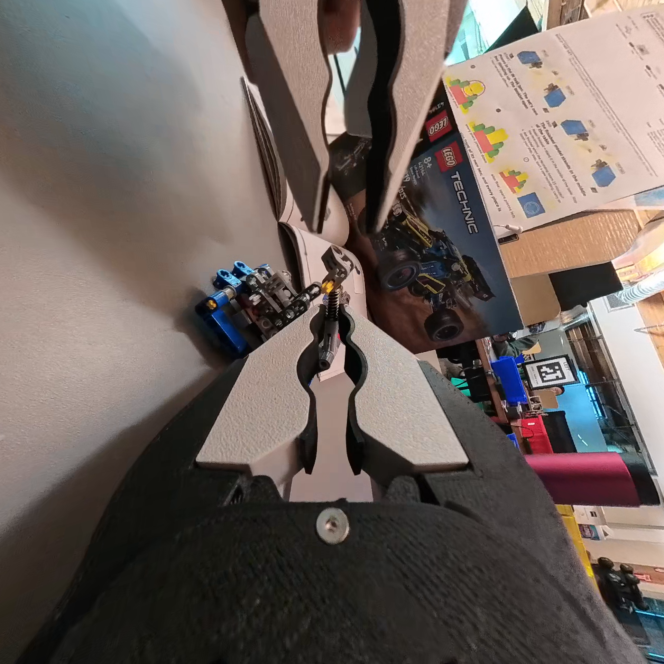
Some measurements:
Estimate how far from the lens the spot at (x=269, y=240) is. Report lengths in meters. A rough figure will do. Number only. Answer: 0.21
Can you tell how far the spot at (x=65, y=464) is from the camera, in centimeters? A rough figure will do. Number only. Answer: 9
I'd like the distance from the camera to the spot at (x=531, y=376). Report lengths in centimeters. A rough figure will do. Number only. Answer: 223
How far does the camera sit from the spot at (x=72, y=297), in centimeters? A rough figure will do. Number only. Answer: 10
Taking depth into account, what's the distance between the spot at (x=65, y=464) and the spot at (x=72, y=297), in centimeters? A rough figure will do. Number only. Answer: 6
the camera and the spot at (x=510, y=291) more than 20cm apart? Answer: yes
